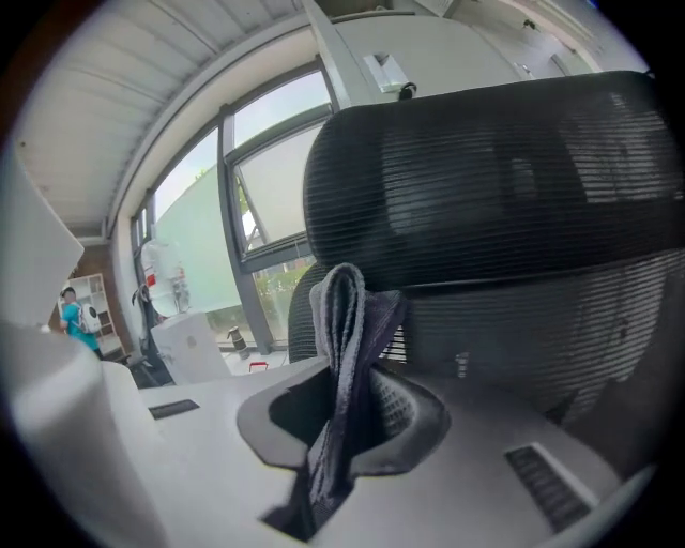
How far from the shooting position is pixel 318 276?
0.580 feet

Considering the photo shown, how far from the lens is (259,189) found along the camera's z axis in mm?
1065

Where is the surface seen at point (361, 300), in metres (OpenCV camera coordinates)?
(0.008, 0.014, 0.097)

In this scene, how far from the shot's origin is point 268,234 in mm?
1136

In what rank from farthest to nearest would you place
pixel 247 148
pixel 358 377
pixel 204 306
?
pixel 204 306 > pixel 247 148 > pixel 358 377

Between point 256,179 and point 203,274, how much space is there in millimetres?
973

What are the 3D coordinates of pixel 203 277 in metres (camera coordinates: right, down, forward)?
(-1.328, 0.013, 1.225)

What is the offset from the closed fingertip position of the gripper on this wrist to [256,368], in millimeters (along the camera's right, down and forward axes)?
(-461, 422, 603)

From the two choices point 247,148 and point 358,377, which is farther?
point 247,148

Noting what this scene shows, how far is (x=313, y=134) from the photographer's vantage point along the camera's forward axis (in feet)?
3.01

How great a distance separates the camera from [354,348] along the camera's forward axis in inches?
3.43

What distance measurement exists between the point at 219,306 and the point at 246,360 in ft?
1.82

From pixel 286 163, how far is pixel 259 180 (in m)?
0.25

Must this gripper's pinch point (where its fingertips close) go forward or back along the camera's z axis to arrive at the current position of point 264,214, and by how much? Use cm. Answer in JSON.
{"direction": "forward", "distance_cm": 99.7}

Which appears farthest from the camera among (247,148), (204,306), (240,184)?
(204,306)

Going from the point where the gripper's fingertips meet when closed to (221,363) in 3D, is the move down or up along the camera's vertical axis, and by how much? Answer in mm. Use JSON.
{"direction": "down", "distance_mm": 510}

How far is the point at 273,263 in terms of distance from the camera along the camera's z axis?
3.368 feet

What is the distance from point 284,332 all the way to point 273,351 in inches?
7.04

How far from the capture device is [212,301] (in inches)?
49.42

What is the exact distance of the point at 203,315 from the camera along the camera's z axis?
79.8 centimetres

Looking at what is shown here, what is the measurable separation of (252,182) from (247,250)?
1.783 feet

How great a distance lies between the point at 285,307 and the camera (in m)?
1.15

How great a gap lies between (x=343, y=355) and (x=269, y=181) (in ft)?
4.40

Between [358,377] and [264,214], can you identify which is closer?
[358,377]

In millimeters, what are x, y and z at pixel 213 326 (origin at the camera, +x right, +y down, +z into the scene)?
(-1324, 501, 1311)

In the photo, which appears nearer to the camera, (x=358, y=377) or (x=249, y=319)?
(x=358, y=377)

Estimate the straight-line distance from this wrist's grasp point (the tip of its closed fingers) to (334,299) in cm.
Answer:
4.0
